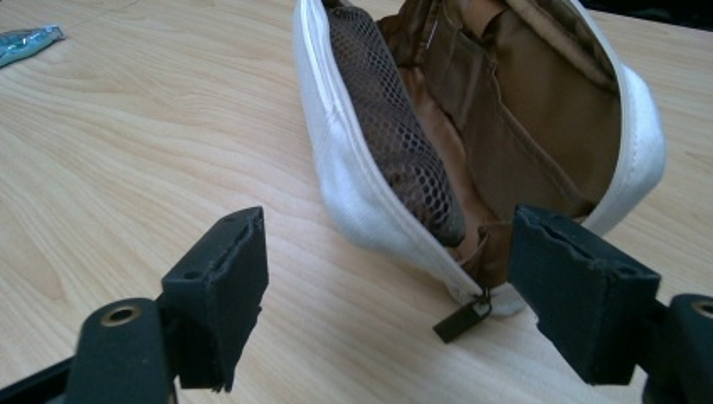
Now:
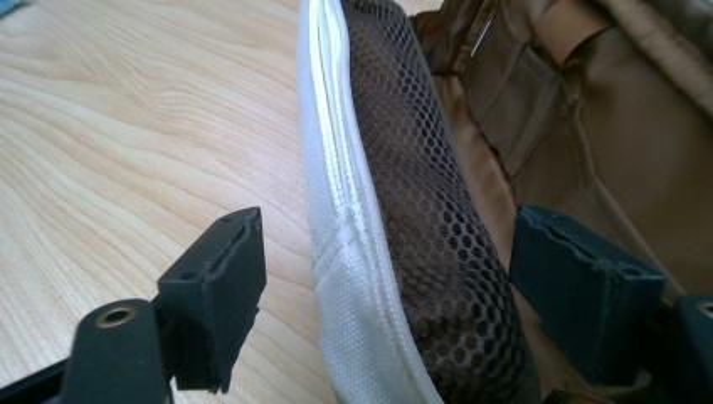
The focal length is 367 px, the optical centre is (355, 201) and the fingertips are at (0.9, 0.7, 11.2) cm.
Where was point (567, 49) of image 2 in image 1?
[482, 27]
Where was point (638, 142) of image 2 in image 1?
[527, 79]
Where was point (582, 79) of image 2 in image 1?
[496, 48]
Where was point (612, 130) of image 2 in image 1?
[514, 76]
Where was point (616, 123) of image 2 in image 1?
[515, 71]
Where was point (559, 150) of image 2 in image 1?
[485, 100]
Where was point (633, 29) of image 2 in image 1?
[517, 7]
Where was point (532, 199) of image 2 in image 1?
[474, 140]
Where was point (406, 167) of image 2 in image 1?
[373, 108]
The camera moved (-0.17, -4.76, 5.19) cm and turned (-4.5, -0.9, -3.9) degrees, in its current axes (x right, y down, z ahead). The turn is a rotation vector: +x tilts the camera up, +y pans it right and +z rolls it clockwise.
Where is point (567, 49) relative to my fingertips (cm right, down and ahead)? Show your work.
In image 1: (482, 27)
Lens distortion: small
Corrected for the turn = (482, 27) rotated by (4.5, 0.9, 3.9) degrees = (507, -1)
Disparity in x = 507 - 567 = -60 px
Pixels from centre = 507 - 355 = 152 px
Depth = (focal length * move right - pixels from centre * move ahead) / disparity = (367 * (-0.17) - 152 * 5.19) / (-60) = (-62.39 - 788.88) / (-60) = -851.27 / (-60) = 14.2 cm
Right of the camera = (x - centre x) * depth / focal length = (567 - 355) * 14.2 / 367 = 8.2 cm
Down from the camera = (y - centre y) * depth / focal length = (49 - 201) * 14.2 / 367 = -5.9 cm
Offset = (right, down, depth) - fingertips = (8.2, -5.9, 14.2) - (0.9, 0.7, 11.2) = (7.3, -6.6, 3.0) cm
Is that point where the fingertips would close? no
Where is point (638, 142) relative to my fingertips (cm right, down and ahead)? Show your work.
In image 1: (527, 79)
Lens distortion: small
Corrected for the turn = (527, 79) rotated by (4.5, 0.9, 3.9) degrees = (548, 58)
Disparity in x = 548 - 638 = -90 px
Pixels from centre = 548 - 355 = 193 px
Depth = (focal length * move right - pixels from centre * move ahead) / disparity = (367 * (-0.17) - 193 * 5.19) / (-90) = (-62.39 - 1001.67) / (-90) = -1064.06 / (-90) = 11.8 cm
Right of the camera = (x - centre x) * depth / focal length = (638 - 355) * 11.8 / 367 = 9.1 cm
Down from the camera = (y - centre y) * depth / focal length = (142 - 201) * 11.8 / 367 = -1.9 cm
Offset = (right, down, depth) - fingertips = (9.1, -1.9, 11.8) - (0.9, 0.7, 11.2) = (8.2, -2.6, 0.6) cm
Is that point where the fingertips would close? no
